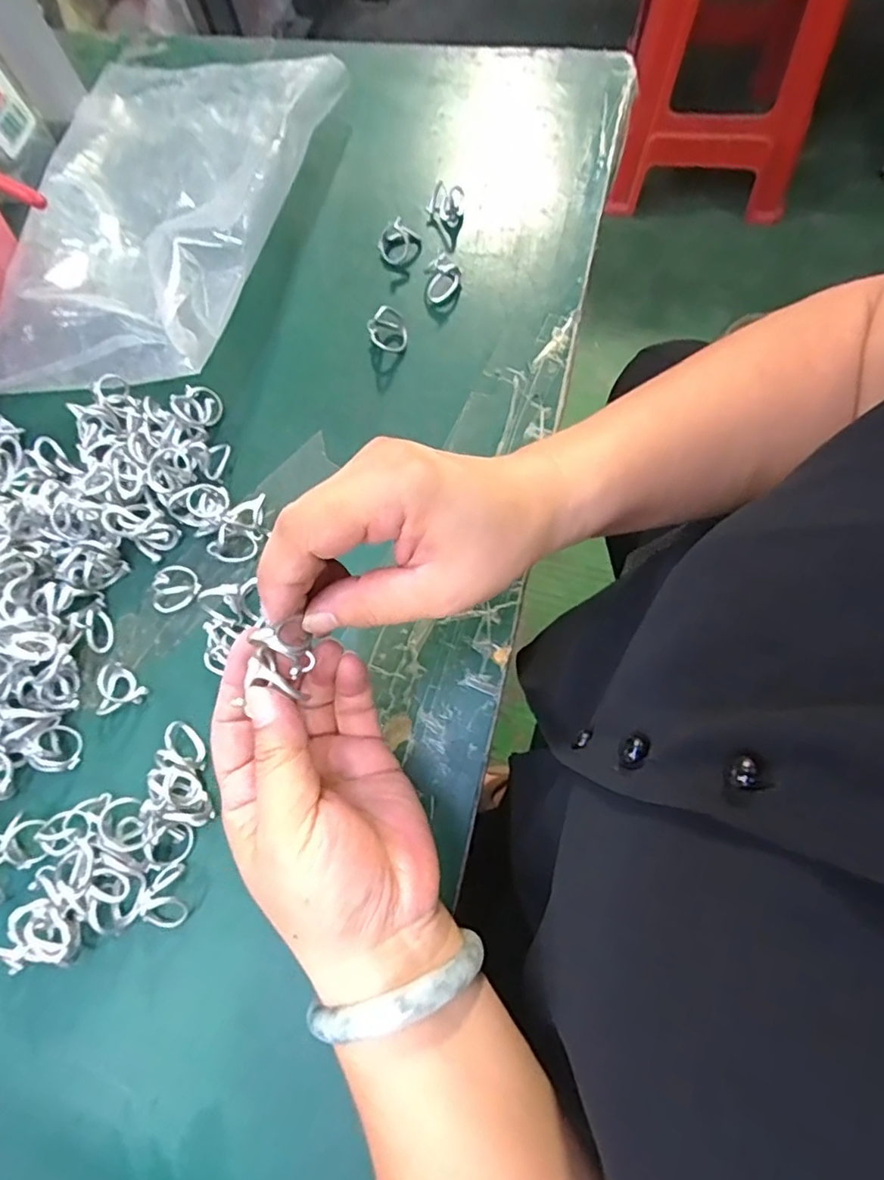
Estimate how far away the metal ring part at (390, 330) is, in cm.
37.5
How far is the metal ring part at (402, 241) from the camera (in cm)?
40.3
